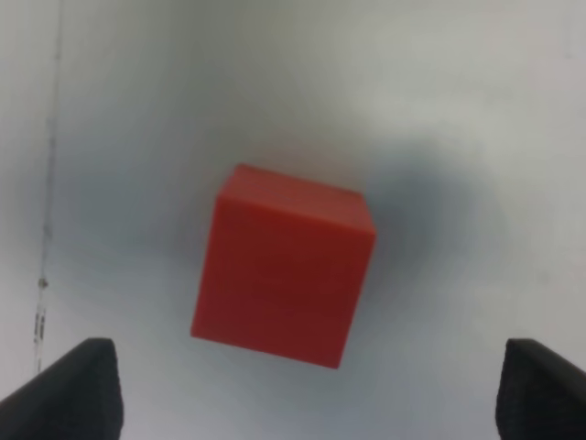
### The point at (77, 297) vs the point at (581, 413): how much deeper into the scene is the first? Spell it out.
Ten centimetres

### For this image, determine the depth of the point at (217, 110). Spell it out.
Sixteen centimetres

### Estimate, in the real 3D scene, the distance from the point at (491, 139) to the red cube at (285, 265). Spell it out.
Seven centimetres

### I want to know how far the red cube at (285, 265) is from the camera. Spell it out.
Fourteen centimetres

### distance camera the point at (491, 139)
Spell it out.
Sixteen centimetres

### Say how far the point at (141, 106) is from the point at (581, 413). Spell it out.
Thirteen centimetres

